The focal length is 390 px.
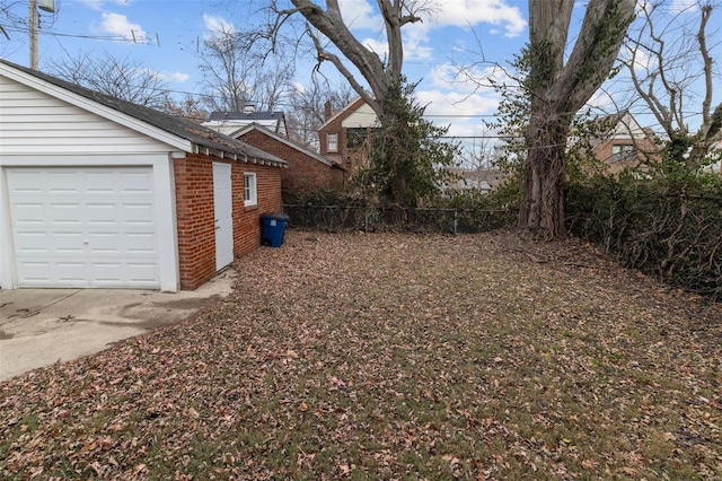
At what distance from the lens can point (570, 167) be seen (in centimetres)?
1052

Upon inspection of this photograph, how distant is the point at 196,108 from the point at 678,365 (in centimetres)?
2792

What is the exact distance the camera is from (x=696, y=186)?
6945 mm

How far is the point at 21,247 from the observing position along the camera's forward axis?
6.42 m

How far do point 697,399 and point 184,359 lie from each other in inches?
190

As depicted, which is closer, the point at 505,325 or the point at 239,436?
the point at 239,436

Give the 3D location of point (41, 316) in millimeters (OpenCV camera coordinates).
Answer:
(-4231, 1007, 5199)

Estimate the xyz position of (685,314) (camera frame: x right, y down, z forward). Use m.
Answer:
(4.70, 1.07, 5.70)

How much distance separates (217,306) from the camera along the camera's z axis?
5.66 metres

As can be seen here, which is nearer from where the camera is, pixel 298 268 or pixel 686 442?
pixel 686 442

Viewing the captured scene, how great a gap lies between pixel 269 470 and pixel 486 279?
575cm

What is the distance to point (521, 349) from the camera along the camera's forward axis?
4.42 meters

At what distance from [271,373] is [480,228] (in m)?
10.5

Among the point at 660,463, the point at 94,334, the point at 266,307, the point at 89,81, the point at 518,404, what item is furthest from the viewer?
the point at 89,81

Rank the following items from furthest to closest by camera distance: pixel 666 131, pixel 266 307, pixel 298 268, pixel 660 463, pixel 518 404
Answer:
1. pixel 666 131
2. pixel 298 268
3. pixel 266 307
4. pixel 518 404
5. pixel 660 463

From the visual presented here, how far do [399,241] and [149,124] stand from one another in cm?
773

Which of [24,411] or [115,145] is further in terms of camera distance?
[115,145]

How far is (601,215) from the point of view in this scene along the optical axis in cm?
909

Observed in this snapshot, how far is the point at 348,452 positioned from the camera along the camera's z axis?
275 cm

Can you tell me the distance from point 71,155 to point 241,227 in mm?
3672

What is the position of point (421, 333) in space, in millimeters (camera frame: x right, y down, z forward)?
(743, 1145, 4836)

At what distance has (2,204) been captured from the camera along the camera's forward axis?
20.5 feet

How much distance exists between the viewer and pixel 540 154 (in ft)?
33.4
